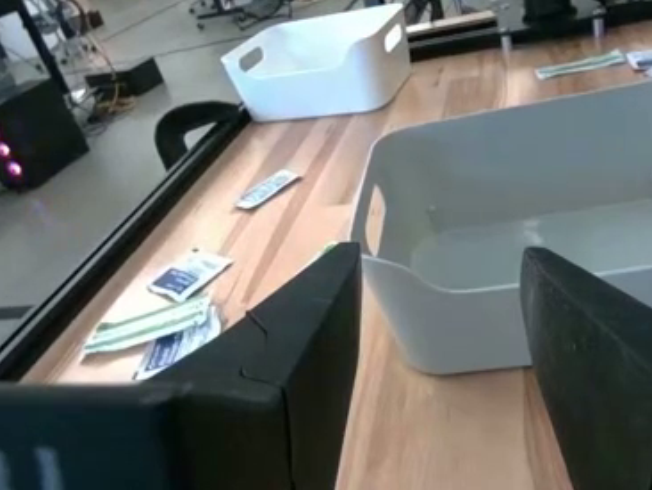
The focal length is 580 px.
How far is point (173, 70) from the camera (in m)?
3.753
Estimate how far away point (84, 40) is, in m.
3.604
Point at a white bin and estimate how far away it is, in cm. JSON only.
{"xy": [301, 54], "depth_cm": 77.2}
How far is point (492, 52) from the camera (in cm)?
71.3
